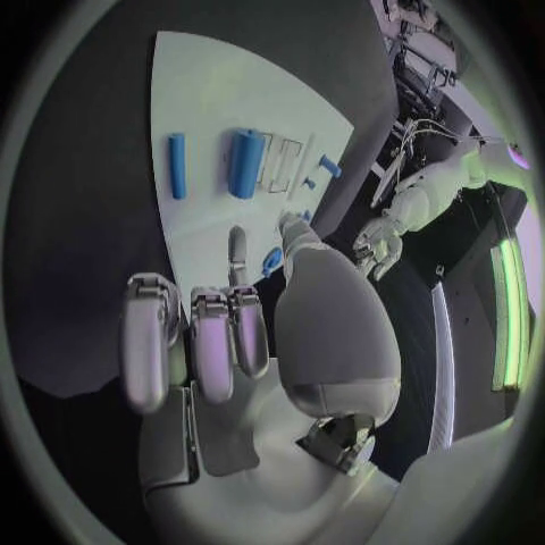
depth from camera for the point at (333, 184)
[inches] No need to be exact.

15 inches

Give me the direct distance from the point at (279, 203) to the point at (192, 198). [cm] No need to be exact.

17 centimetres

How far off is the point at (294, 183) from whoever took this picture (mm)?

262 millimetres

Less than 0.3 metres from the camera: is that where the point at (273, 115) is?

yep

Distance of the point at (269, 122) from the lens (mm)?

154 millimetres

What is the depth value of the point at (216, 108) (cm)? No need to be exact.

11 centimetres

